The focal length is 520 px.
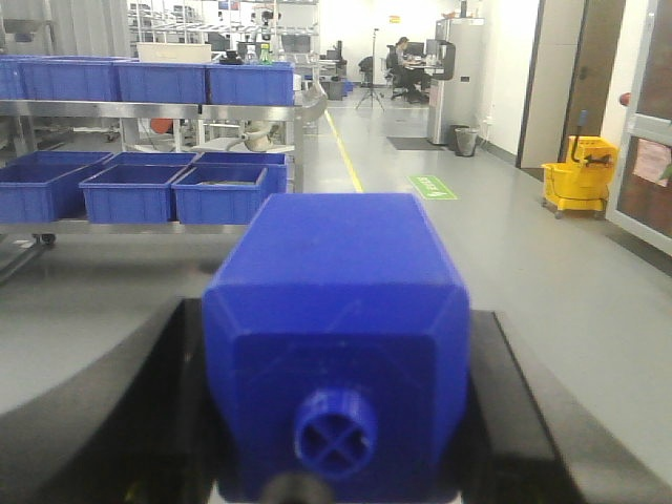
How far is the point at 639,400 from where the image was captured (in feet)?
5.610

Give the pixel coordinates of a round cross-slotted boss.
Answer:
(336, 433)

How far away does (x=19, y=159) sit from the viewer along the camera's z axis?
241.7cm

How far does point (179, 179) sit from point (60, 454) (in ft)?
7.158

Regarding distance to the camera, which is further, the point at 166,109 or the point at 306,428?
the point at 166,109

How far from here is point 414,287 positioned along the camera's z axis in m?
0.081

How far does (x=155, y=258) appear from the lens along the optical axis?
2.663m

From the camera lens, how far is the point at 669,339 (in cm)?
206.2

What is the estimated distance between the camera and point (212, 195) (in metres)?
2.037

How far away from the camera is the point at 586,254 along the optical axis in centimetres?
285.2

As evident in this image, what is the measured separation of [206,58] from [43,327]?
126.3 cm

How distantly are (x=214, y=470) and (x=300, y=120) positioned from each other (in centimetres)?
198.9

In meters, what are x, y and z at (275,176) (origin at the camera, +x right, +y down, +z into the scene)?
(-0.228, -0.245, 2.437)

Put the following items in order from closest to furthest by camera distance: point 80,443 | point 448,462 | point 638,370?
point 80,443 < point 448,462 < point 638,370

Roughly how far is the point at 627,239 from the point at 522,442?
3.451m

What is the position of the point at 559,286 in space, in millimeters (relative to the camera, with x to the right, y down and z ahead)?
(1119, 273, 2480)

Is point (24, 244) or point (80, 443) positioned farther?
point (24, 244)

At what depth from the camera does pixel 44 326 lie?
2.054 m
